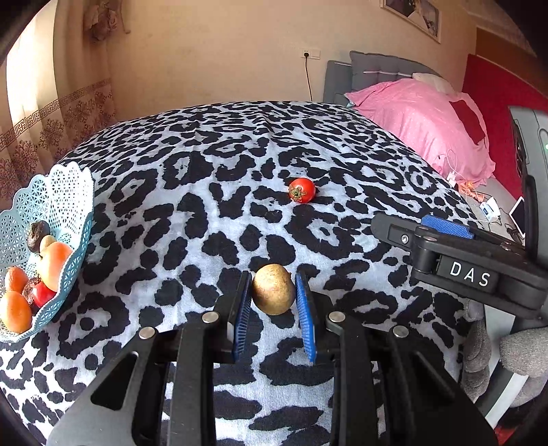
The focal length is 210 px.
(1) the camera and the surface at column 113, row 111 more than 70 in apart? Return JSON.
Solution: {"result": false}
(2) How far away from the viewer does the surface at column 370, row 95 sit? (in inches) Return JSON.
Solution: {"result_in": 48.9}
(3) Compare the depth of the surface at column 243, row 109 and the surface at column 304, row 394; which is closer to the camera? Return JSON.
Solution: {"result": "surface at column 304, row 394"}
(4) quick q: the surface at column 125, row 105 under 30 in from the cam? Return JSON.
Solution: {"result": false}
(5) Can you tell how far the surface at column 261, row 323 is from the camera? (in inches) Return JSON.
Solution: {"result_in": 5.2}
